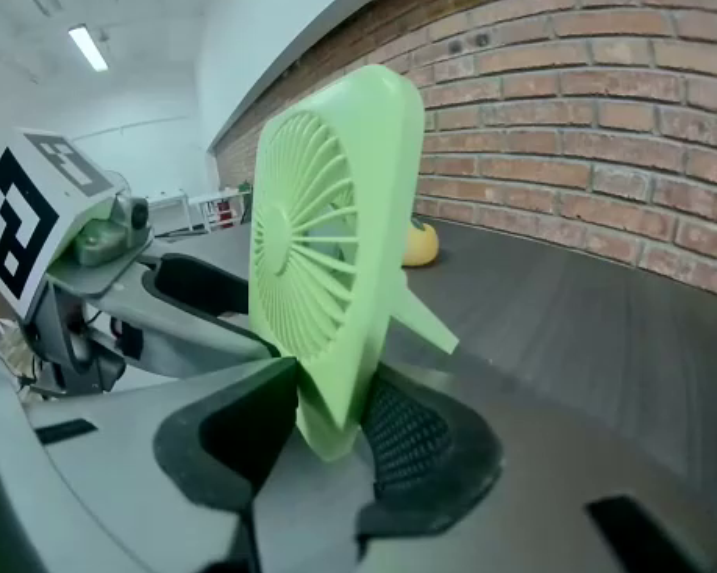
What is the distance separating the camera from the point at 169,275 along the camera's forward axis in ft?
0.463

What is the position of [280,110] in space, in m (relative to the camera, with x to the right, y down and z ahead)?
(-0.444, -1.020, 1.088)

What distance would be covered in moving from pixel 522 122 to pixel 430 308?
443mm

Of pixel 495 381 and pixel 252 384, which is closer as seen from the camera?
pixel 252 384

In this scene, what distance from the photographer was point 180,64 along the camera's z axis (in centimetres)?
229.3

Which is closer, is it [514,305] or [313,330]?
[313,330]

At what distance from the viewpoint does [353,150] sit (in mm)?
72

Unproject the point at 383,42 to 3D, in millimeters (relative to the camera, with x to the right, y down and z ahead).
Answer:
(97, -717, 484)

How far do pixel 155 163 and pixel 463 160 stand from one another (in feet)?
15.509

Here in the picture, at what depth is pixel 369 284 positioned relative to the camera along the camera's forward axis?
7.6 centimetres

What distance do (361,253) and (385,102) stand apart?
0.163 ft

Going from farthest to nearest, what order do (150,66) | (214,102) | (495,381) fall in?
(150,66), (214,102), (495,381)

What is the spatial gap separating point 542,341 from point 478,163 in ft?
1.447

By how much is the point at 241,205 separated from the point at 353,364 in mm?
2365

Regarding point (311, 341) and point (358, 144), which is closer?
point (358, 144)

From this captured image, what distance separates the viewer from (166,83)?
7.624 feet

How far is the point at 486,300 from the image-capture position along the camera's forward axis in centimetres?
30.9

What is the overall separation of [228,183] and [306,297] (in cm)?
368.5

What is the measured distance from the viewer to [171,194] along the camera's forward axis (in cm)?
319.0

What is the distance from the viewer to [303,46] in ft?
2.044

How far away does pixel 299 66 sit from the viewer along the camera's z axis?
31.35 inches

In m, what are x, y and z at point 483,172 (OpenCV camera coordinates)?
(0.304, -0.259, 0.490)

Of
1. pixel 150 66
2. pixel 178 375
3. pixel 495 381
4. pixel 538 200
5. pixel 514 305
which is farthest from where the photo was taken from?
pixel 150 66
